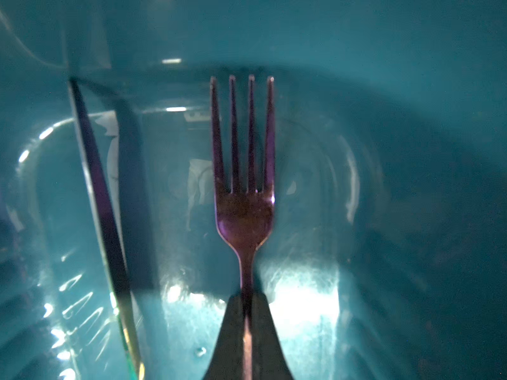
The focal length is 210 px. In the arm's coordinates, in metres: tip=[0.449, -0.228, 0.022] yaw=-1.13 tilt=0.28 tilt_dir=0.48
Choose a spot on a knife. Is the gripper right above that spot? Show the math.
Knife: pixel (102, 211)
Spot straight below the gripper: (240, 307)
Gap right in the image: about -0.054 m
Gap up in the image: about 0.043 m
Image right, in the arm's axes = (cos(yaw), sin(yaw)) = (cos(-1.13), sin(-1.13)) = (0.427, -0.904)
Image up, in the arm's axes = (-sin(yaw), cos(yaw)) = (0.904, 0.427)
Move = gap right * image right + gap up * image up = -0.054 * (0.427, -0.904) + 0.043 * (0.904, 0.427) = (0.016, 0.067) m
Goal = tip + move = (0.449, -0.228) + (0.016, 0.067) = (0.465, -0.161) m
Distance to move = sqrt(0.016^2 + 0.067^2) = 0.069 m
Lined up (within 0.02 m)? 0.069 >= 0.02, so no
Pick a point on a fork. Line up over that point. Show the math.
Fork: pixel (243, 203)
Spot straight below the gripper: (240, 307)
Gap right in the image: about 0.002 m
Gap up in the image: about 0.046 m
Image right, in the arm's axes = (cos(yaw), sin(yaw)) = (cos(-1.13), sin(-1.13)) = (0.427, -0.904)
Image up, in the arm's axes = (-sin(yaw), cos(yaw)) = (0.904, 0.427)
Move = gap right * image right + gap up * image up = 0.002 * (0.427, -0.904) + 0.046 * (0.904, 0.427) = (0.042, 0.018) m
Goal = tip + move = (0.449, -0.228) + (0.042, 0.018) = (0.491, -0.210) m
Distance to move = sqrt(0.042^2 + 0.018^2) = 0.046 m
Lined up before the move (within 0.02 m)? 0.046 >= 0.02, so no
